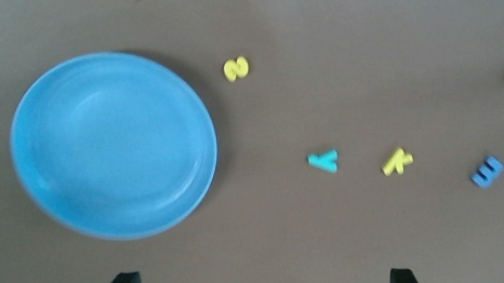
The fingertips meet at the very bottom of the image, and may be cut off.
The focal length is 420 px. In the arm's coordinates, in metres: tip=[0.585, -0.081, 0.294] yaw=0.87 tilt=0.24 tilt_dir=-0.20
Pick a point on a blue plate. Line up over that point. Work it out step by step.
Blue plate: pixel (114, 137)
Going straight down, the gripper lands at: (251, 98)
Error right in the image: about -0.145 m
Error up in the image: about -0.035 m
Image right, in the arm's axes = (cos(yaw), sin(yaw)) = (cos(0.87), sin(0.87)) = (0.645, 0.764)
Image up, in the arm's axes = (-sin(yaw), cos(yaw)) = (-0.764, 0.645)
Move = error right * image right + error up * image up = -0.145 * (0.645, 0.764) + (-0.035) * (-0.764, 0.645) = (-0.067, -0.133) m
New position = tip + move = (0.585, -0.081) + (-0.067, -0.133) = (0.518, -0.214) m
Distance to move = sqrt((-0.067)^2 + (-0.133)^2) = 0.149 m
Lined up before moving (within 0.02 m)? 0.149 >= 0.02, so no
